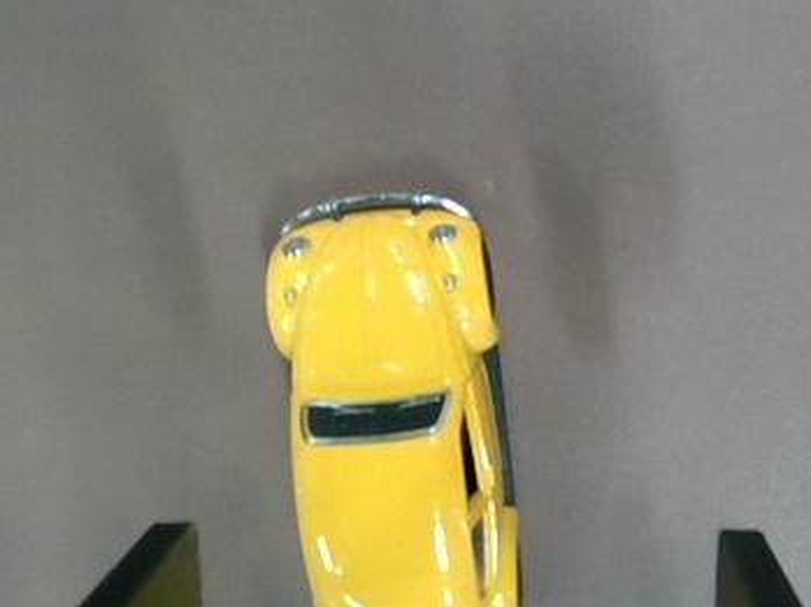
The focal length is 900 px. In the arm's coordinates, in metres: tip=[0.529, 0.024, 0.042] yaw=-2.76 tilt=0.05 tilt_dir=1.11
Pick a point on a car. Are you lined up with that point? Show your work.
Car: pixel (393, 426)
Where the gripper would land: (472, 520)
Offset right in the image ≈ -0.015 m
Offset up in the image ≈ 0.019 m
Image right, in the arm's axes = (cos(yaw), sin(yaw)) = (cos(-2.76), sin(-2.76)) = (-0.928, -0.372)
Image up, in the arm's axes = (-sin(yaw), cos(yaw)) = (0.372, -0.928)
Move = offset right × image right + offset up × image up = -0.015 × (-0.928, -0.372) + 0.019 × (0.372, -0.928) = (0.021, -0.012) m
Target = tip + move = (0.529, 0.024) + (0.021, -0.012) = (0.550, 0.012) m
Distance to move = √(0.021² + (-0.012)²) = 0.024 m
Lined up (within 0.02 m)? 0.024 ≥ 0.02, so no
